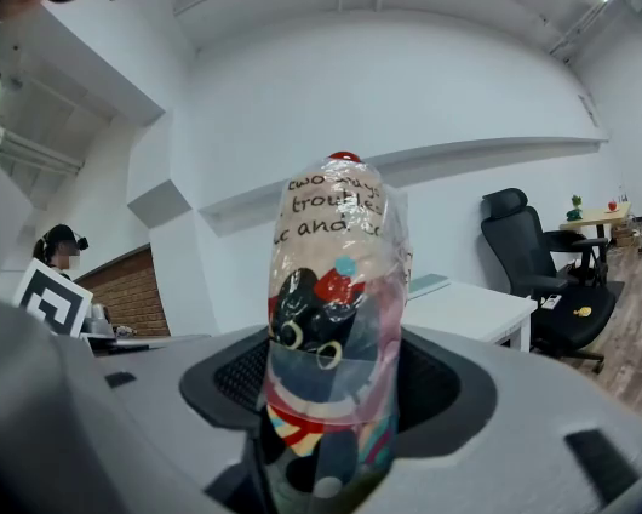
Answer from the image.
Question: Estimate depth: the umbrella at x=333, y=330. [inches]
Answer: I'd say 3 inches.

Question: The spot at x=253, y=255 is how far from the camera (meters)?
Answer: Approximately 1.05 meters.

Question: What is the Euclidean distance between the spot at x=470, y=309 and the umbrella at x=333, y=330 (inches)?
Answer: Around 27 inches, point to point.

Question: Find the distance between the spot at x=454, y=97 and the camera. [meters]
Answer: The spot at x=454, y=97 sits about 0.75 meters away.

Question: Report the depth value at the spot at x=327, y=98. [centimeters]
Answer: 82 centimeters or so.

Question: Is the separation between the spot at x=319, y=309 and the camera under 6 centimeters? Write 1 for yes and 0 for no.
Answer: 0

